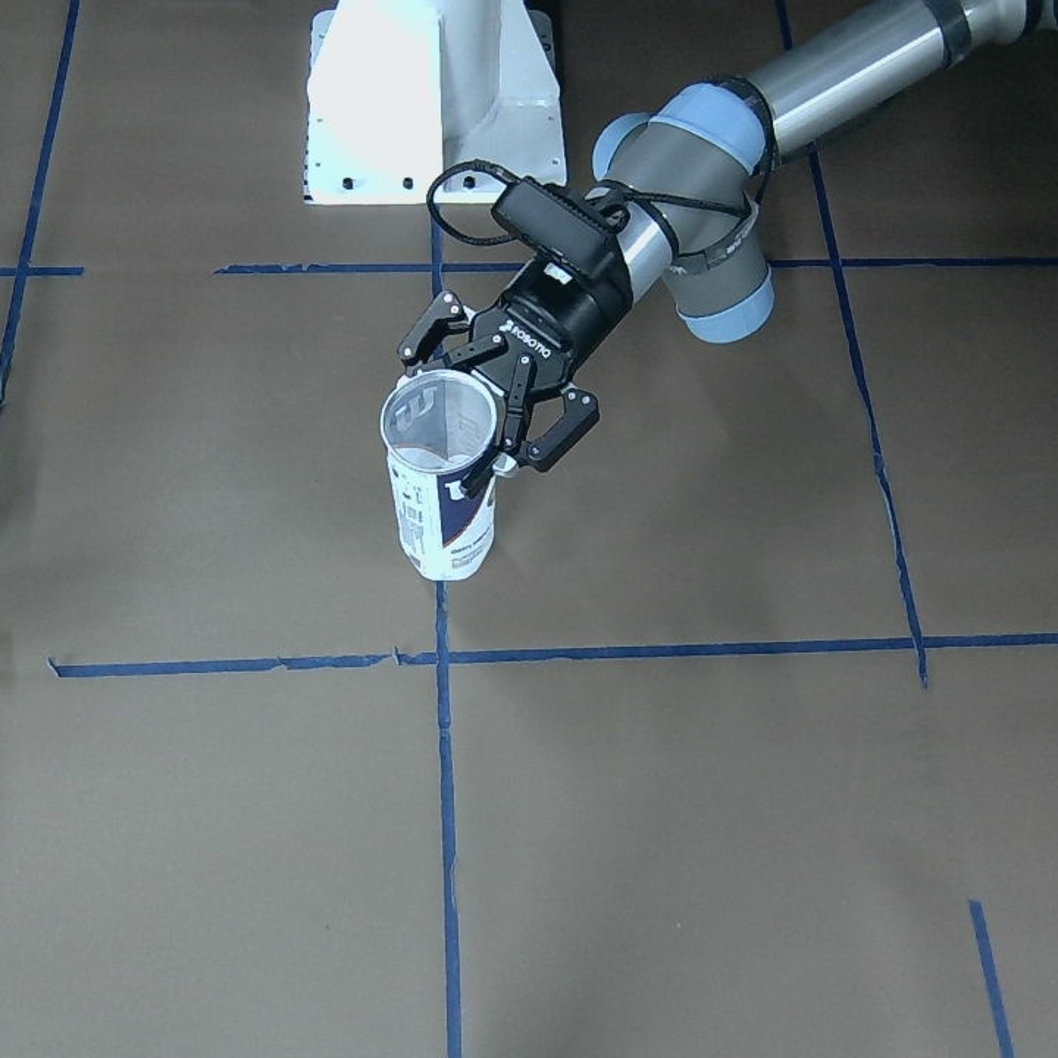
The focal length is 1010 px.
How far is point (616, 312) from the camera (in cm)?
69.0
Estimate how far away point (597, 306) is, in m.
0.68
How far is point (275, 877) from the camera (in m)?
0.76
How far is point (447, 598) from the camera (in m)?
0.85
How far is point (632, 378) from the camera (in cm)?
95.7
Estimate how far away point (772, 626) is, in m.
0.85
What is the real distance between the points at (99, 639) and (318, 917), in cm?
28.6
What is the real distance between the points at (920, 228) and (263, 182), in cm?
67.6
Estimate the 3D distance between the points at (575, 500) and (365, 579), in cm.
19.7
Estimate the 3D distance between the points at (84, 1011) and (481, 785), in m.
0.32
